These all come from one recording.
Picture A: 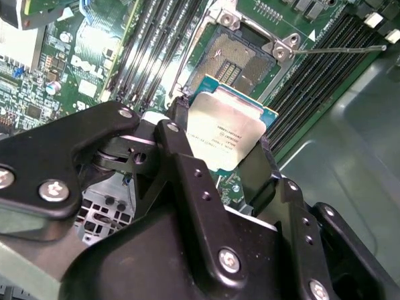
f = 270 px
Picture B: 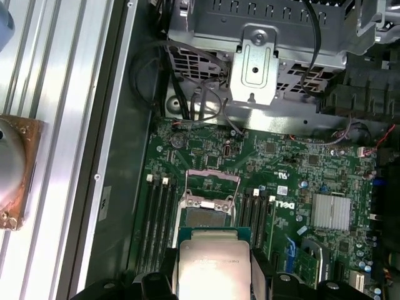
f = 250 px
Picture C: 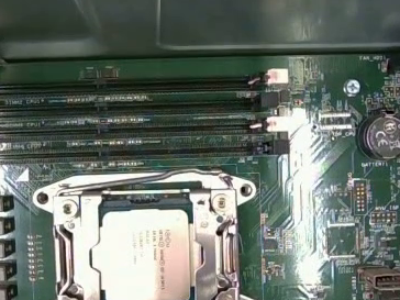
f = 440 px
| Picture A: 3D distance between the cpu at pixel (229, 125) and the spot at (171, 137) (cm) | 4.8 |
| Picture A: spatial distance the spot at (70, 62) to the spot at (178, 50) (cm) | 8.7 |
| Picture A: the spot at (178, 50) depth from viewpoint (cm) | 19.8 |
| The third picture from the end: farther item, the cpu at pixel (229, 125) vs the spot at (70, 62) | spot at (70, 62) |
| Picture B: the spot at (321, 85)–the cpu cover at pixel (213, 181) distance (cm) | 18.4 |
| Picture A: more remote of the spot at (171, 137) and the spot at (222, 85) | spot at (222, 85) |
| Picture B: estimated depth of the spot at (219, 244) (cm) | 15.0 |
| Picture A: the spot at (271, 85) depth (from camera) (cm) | 21.4 |
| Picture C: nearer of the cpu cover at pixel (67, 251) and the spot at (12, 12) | spot at (12, 12) |
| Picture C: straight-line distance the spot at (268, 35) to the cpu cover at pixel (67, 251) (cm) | 12.9 |
